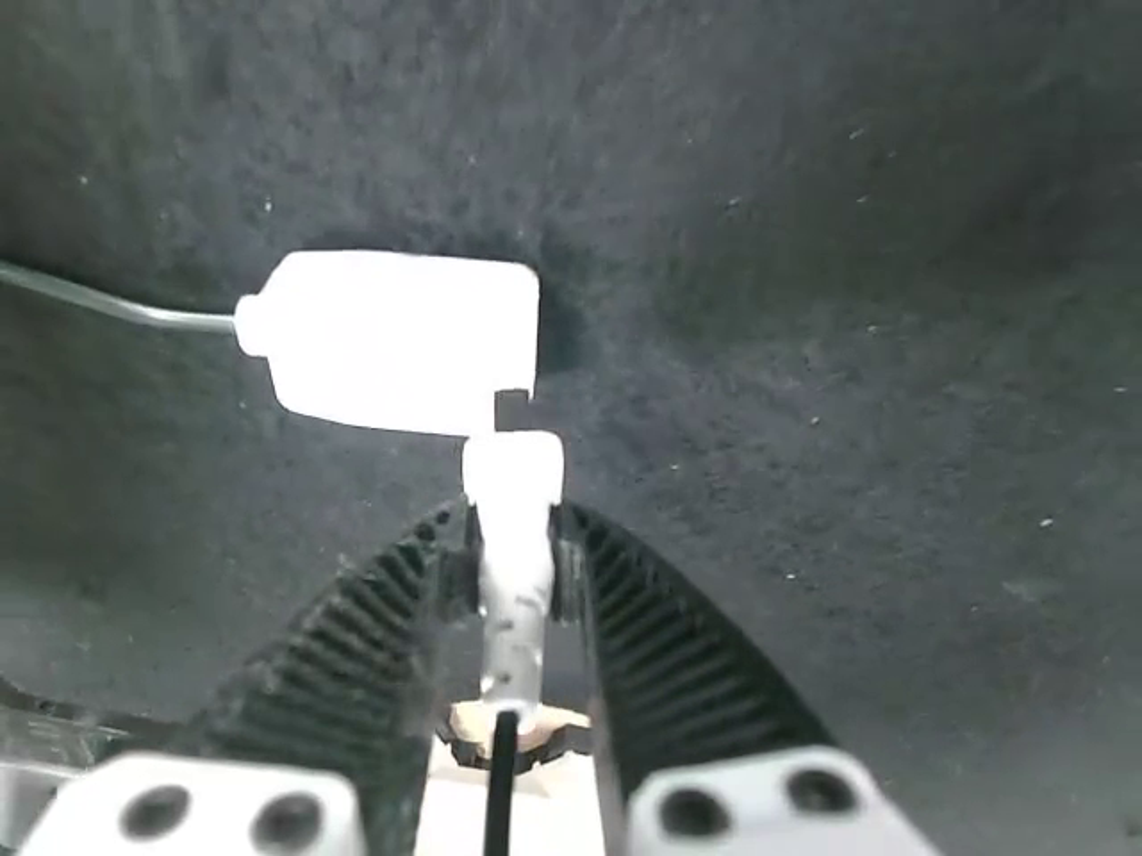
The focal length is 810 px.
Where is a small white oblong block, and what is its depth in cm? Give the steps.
Position in the image: (375, 339)
Endpoints: (236, 328), (535, 353)
Size in pixels = √((535 - 236)² + (353 - 328)²) = 300 px
Actual size ≈ 5.6 cm
Depth = focal length × actual size / size in pixels = 810 × 5.6 / 300 = 15.1 cm
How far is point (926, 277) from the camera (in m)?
0.146
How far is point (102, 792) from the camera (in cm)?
7.4
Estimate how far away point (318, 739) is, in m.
0.082
